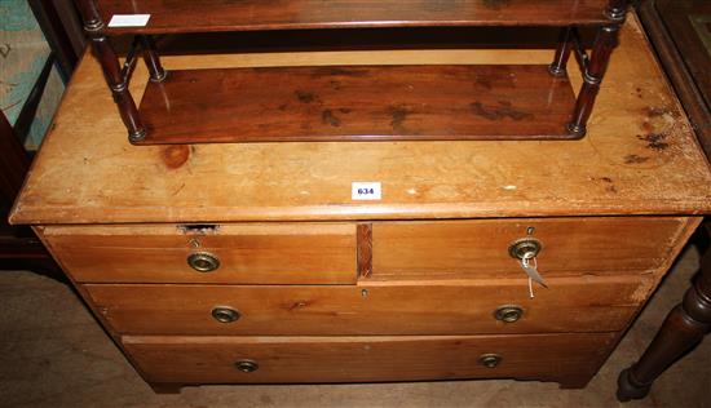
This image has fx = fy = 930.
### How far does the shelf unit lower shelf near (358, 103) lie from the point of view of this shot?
1.420 metres.

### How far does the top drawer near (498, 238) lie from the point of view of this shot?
1.359 metres.

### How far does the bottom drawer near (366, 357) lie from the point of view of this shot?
1.625 metres.

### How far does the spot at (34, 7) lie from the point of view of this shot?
1.626 metres.

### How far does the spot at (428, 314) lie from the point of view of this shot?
1.507 metres.

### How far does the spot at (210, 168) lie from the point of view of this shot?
1.357 metres.

